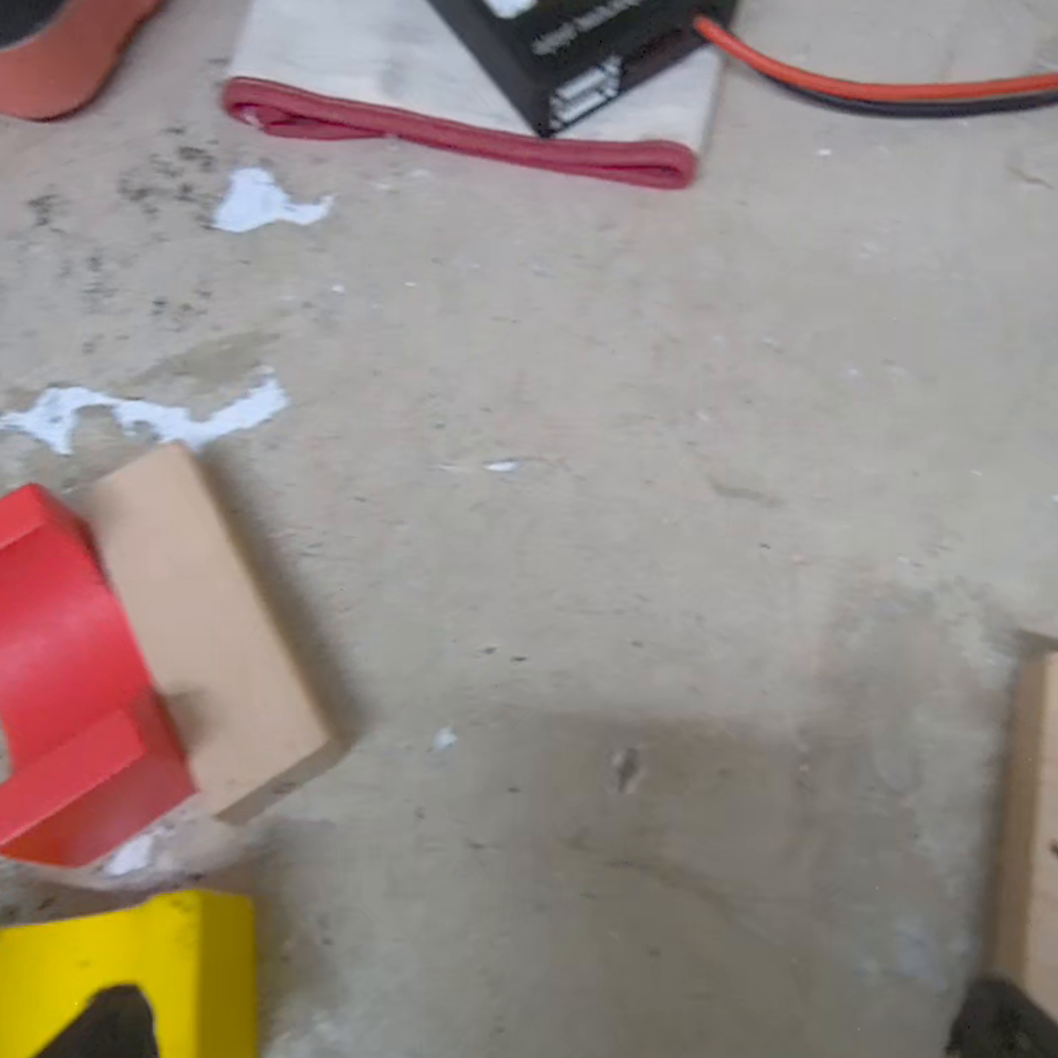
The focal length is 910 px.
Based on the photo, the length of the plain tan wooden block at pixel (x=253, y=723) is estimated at 3 inches.
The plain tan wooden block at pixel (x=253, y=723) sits 7 inches from the camera.
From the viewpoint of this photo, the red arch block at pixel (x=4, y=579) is 7 inches away.
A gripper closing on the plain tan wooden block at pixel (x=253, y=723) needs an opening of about 1 inch.
